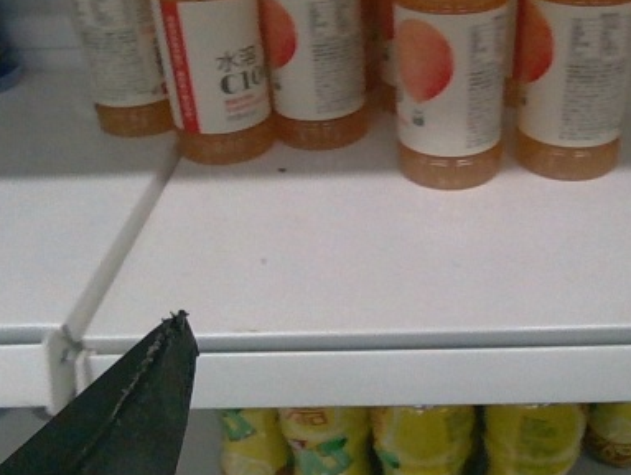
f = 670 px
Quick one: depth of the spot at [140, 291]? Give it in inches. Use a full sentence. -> Looking through the camera, the spot at [140, 291] is about 13.3 in away.
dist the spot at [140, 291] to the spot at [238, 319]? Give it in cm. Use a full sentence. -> The distance separating the spot at [140, 291] and the spot at [238, 319] is roughly 5.7 cm.
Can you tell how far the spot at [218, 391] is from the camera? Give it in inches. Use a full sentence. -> The estimated depth of the spot at [218, 391] from the camera is 12.2 in.
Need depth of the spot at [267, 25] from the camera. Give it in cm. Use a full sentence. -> Relative to the camera, the spot at [267, 25] sits at a depth of 40.2 cm.
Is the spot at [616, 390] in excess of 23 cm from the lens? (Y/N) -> Y
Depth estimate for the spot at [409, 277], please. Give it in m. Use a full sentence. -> In camera coordinates, the spot at [409, 277] has a depth of 0.324 m.
